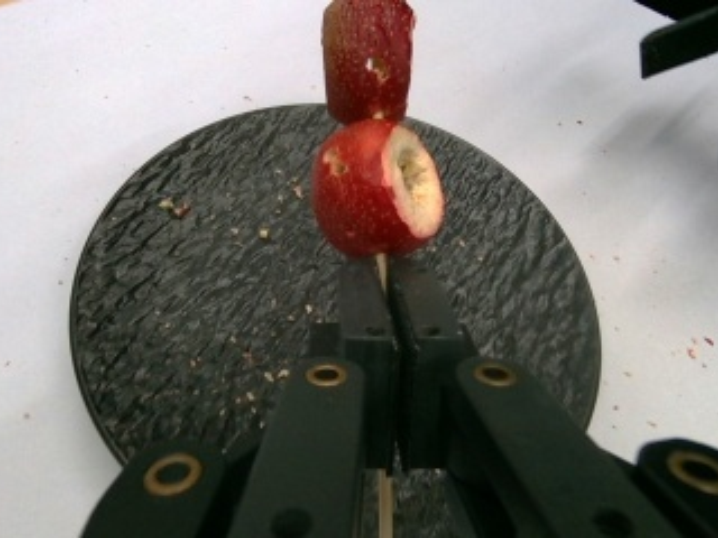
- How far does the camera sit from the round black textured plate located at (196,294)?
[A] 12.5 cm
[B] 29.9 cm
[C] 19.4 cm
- [C] 19.4 cm
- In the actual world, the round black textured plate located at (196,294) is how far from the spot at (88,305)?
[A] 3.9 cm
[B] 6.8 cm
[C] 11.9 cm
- [A] 3.9 cm
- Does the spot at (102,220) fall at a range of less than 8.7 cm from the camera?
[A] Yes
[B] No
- [B] No
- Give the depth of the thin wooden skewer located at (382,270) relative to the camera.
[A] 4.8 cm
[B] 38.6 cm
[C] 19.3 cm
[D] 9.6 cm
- [D] 9.6 cm
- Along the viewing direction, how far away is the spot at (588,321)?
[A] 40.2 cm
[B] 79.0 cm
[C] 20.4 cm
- [C] 20.4 cm
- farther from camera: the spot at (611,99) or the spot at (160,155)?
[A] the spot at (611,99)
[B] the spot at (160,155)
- [A] the spot at (611,99)
